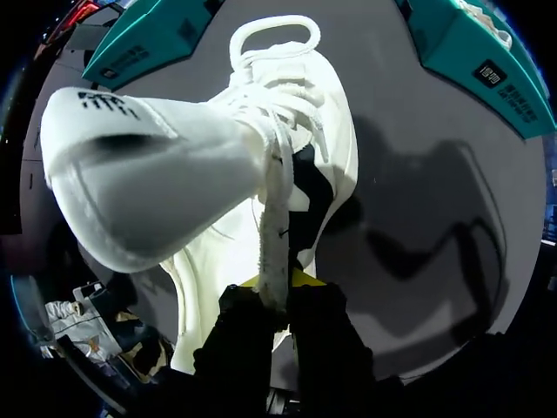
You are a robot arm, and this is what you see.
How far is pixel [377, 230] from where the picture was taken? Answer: Estimated at 19.1 cm.
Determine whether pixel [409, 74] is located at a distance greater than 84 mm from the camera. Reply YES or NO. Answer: YES
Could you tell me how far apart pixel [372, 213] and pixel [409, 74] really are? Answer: 21.1 cm
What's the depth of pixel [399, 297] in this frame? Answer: Around 18.4 cm.
